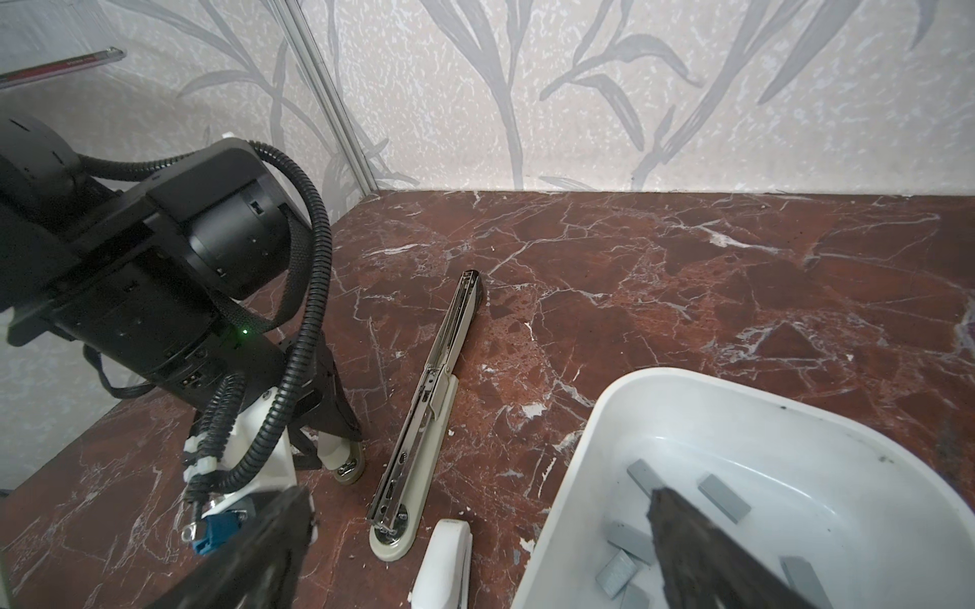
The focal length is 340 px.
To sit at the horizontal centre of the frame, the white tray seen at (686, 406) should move left.
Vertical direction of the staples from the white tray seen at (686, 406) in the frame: down
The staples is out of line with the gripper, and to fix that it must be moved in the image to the left.
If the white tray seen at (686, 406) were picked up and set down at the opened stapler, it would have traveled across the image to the left.
